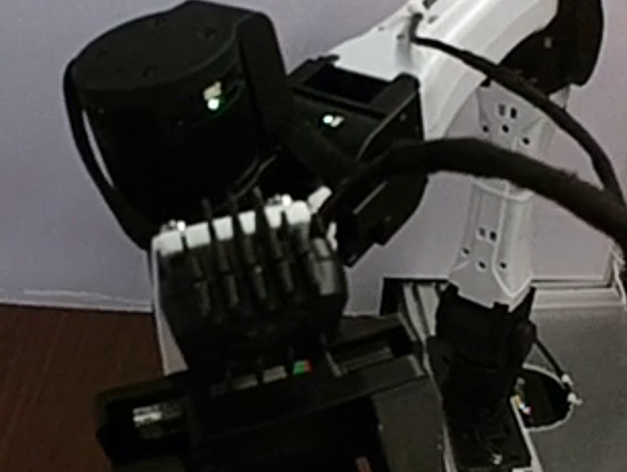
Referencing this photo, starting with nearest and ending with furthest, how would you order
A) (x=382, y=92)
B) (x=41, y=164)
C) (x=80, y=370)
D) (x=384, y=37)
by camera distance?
(x=382, y=92)
(x=384, y=37)
(x=80, y=370)
(x=41, y=164)

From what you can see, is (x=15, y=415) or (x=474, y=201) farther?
(x=15, y=415)

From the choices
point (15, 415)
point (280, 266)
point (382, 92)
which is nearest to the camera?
point (280, 266)

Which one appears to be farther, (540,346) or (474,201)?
(540,346)

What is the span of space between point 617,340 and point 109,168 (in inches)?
27.42

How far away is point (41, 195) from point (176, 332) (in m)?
0.708

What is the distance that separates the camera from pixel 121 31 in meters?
0.228

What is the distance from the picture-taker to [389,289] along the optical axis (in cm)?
86.4

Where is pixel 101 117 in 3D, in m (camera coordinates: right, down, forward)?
(-0.066, -0.036, 0.205)

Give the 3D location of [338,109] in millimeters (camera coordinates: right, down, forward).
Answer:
(11, -56, 302)

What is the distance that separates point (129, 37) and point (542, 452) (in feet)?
1.785

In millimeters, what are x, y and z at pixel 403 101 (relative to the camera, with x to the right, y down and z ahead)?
(40, -60, 298)

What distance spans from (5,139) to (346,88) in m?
0.567

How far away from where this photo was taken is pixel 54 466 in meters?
0.574

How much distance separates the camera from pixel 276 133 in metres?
0.246

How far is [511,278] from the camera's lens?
542mm

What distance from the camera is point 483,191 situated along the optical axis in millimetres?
531

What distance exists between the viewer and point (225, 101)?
0.211 metres

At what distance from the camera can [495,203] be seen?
52.5cm

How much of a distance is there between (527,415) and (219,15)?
0.554 metres

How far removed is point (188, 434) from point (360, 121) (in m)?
0.158

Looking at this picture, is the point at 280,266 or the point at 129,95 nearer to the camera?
the point at 280,266

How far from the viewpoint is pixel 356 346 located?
20.2 centimetres
